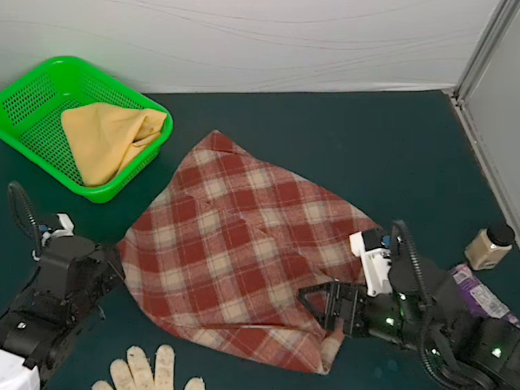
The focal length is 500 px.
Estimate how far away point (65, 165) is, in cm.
109.9
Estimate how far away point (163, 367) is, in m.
0.826
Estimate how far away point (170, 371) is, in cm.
82.4
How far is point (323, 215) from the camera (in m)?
1.005
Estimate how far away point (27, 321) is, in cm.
59.7
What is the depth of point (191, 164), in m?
1.085
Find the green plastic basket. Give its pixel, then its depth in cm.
(29, 115), 117.6 cm
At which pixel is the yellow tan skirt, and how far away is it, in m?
(107, 134), 1.075 m
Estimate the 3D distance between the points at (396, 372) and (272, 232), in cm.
31.4
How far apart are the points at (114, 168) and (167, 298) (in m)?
0.280
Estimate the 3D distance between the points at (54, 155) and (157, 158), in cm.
23.1
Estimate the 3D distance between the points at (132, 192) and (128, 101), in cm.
21.2
